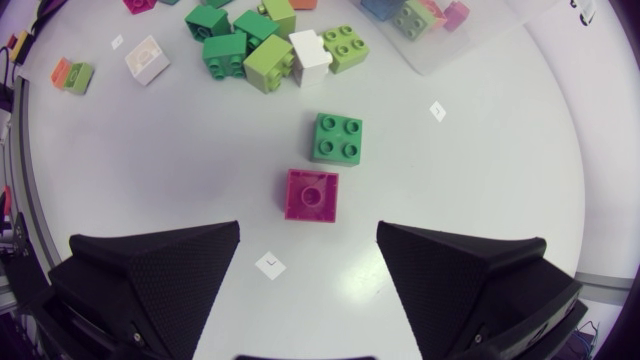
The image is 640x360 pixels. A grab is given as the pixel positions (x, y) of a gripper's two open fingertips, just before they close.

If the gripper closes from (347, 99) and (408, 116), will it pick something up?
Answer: No

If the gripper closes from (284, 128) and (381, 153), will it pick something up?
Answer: Yes

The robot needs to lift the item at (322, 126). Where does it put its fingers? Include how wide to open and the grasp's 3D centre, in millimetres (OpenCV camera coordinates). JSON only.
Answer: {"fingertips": [[296, 137], [368, 148]], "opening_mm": 54, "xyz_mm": [17, -19, 162]}

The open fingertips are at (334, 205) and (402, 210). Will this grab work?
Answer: No

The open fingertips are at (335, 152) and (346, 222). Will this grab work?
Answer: No

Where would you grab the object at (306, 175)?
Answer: [[269, 191], [346, 199]]

